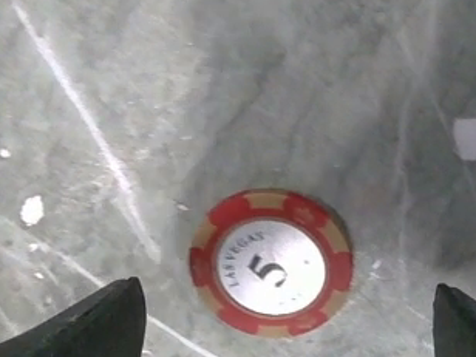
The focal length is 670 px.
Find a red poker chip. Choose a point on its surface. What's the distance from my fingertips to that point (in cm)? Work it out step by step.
Where the fingertips would meet: at (286, 297), depth ≈ 14.9 cm
Red poker chip: at (272, 249), depth ≈ 16.1 cm
Forward = object depth − fingertip depth = 16.1 − 14.9 = 1.2 cm
Right of the fingertips ≈ -0.4 cm
Down from the fingertips ≈ -1.0 cm
Straight-line distance = √(forward² + right² + down²) = √(1.2² + (-0.4)² + (-1.0)²) = 1.6 cm
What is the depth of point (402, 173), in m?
0.152
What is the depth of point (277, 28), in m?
0.140
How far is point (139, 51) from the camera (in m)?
0.145
